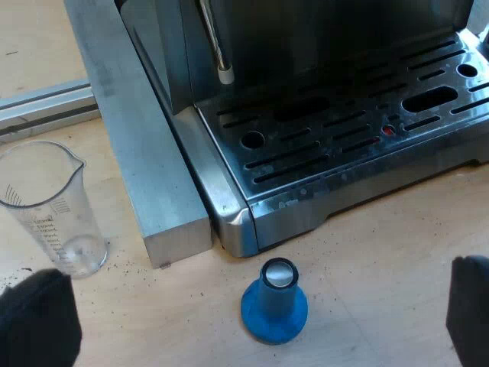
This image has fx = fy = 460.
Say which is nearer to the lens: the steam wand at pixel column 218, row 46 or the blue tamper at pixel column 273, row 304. blue tamper
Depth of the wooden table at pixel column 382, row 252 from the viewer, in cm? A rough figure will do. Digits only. 39
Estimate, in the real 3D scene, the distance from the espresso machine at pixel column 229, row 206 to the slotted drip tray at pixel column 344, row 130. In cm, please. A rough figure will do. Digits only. 12
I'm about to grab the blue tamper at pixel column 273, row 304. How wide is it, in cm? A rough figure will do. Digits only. 5
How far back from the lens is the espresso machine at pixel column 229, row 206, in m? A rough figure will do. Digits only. 0.34
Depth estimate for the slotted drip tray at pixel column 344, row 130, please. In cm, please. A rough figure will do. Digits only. 39
